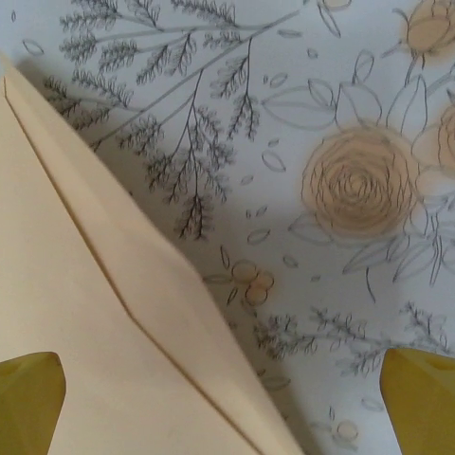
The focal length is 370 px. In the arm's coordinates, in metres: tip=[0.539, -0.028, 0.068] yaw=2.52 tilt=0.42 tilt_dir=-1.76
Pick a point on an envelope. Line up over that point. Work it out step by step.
Envelope: pixel (37, 256)
Where the gripper would land: (244, 311)
Offset right in the image ≈ -0.088 m
Offset up in the image ≈ 0.021 m
Image right, in the arm's axes = (cos(yaw), sin(yaw)) = (cos(2.52), sin(2.52)) = (-0.813, 0.582)
Image up, in the arm's axes = (-sin(yaw), cos(yaw)) = (-0.582, -0.813)
Move = offset right × image right + offset up × image up = -0.088 × (-0.813, 0.582) + 0.021 × (-0.582, -0.813) = (0.059, -0.068) m
New position = tip + move = (0.539, -0.028) + (0.059, -0.068) = (0.598, -0.096) m
Length of the move = √(0.059² + (-0.068)²) = 0.090 m
Lined up before moving (within 0.02 m)? 0.090 ≥ 0.02, so no
